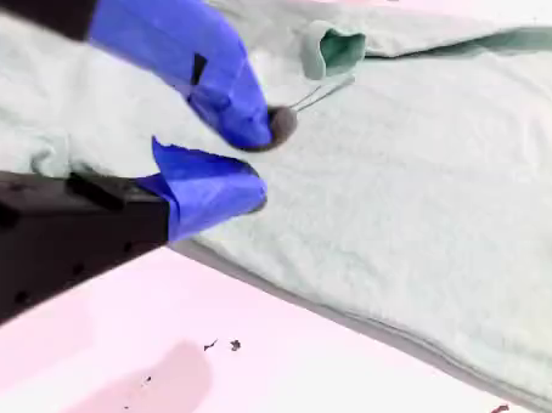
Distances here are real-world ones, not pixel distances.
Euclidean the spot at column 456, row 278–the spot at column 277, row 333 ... 0.059 m
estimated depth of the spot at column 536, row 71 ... 0.259 m
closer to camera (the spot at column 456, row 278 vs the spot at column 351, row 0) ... The spot at column 456, row 278
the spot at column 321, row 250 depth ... 0.164 m
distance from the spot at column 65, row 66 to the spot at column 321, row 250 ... 0.146 m
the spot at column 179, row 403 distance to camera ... 0.127 m
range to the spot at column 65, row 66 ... 0.229 m
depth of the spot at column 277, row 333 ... 0.142 m
